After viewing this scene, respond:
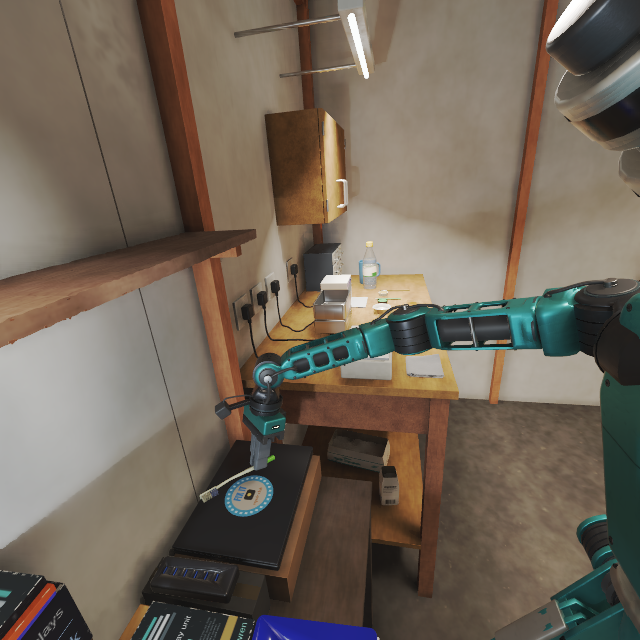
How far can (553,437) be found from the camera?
1.722 meters

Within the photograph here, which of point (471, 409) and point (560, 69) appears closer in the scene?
point (560, 69)

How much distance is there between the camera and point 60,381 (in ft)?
1.453

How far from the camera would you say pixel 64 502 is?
0.450 m

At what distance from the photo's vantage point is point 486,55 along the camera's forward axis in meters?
1.443

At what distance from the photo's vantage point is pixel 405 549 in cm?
125.2

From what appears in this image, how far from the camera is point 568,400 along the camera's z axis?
1.947 metres

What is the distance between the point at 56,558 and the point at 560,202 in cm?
205.8

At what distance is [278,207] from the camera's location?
123.2 cm

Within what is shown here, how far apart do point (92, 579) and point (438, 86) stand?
1.954 m

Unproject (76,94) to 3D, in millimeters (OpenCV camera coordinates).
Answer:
(-331, -307, 460)

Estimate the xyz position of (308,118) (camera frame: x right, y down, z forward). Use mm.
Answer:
(-38, -658, 1105)

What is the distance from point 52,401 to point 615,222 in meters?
2.140

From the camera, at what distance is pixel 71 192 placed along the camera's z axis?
0.455m

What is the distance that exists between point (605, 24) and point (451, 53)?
1.708 m

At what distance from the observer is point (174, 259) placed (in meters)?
0.423

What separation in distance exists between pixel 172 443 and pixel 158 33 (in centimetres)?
73.9

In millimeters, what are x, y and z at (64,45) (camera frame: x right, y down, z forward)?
(-334, -359, 443)

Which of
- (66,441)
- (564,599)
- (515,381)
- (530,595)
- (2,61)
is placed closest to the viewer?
(2,61)

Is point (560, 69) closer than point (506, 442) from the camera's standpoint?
Yes

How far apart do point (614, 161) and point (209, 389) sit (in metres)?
1.913

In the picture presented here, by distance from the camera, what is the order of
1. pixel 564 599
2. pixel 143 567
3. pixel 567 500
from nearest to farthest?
pixel 564 599
pixel 143 567
pixel 567 500

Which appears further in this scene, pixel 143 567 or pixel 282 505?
pixel 282 505
